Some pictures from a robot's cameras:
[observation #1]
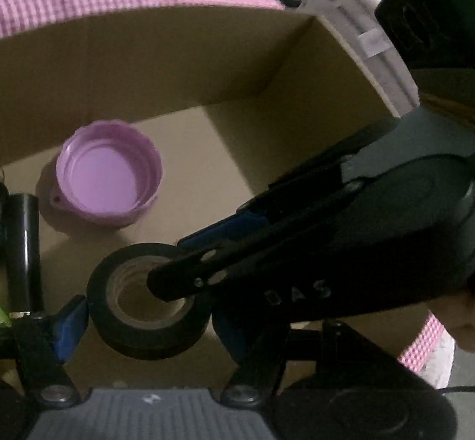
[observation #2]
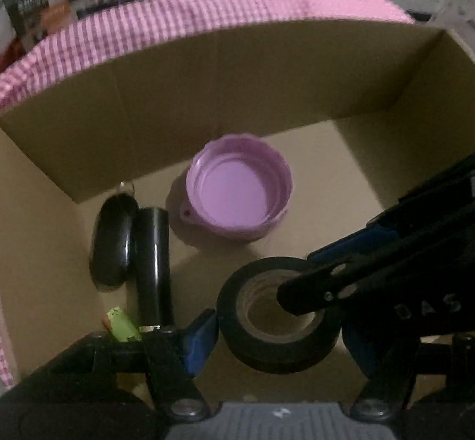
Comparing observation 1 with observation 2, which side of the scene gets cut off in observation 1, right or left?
left
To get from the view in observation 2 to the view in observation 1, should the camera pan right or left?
right
